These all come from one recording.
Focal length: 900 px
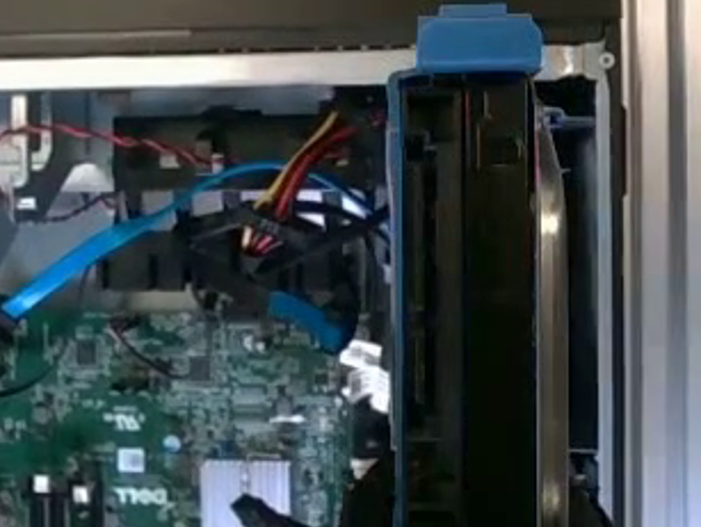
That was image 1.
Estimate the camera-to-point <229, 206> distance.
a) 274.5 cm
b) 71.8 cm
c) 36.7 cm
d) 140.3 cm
c) 36.7 cm
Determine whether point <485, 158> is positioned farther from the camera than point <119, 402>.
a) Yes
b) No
b) No
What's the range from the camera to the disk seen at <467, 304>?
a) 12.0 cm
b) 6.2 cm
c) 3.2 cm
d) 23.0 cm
a) 12.0 cm
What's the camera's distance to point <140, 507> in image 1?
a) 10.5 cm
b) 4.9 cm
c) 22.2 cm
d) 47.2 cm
d) 47.2 cm
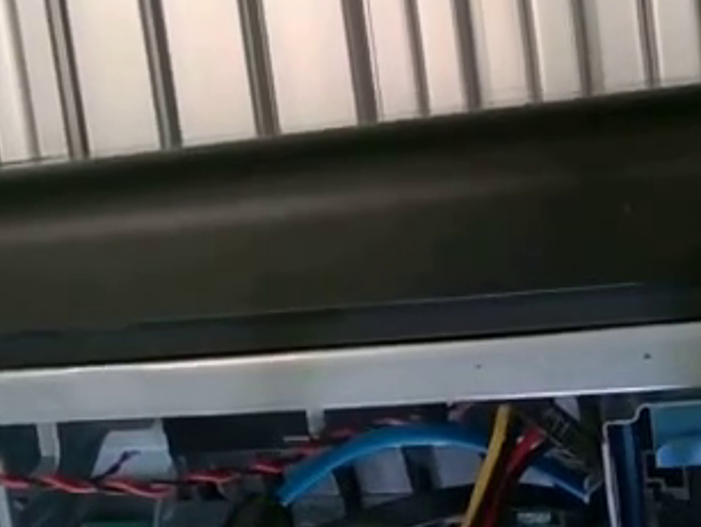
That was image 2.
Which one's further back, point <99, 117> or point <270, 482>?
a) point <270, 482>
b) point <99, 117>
b) point <99, 117>
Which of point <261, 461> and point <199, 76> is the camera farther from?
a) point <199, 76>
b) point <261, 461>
a) point <199, 76>
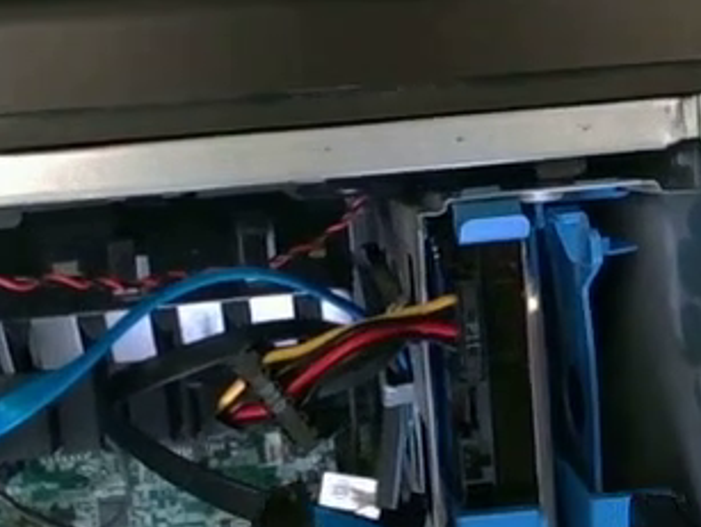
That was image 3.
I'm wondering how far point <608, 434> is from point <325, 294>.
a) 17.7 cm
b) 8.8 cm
b) 8.8 cm
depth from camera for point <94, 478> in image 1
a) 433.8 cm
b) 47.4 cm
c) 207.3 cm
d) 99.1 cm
b) 47.4 cm
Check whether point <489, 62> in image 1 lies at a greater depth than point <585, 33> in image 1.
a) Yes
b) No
b) No
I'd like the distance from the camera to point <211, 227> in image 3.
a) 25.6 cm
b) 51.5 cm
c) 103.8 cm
a) 25.6 cm
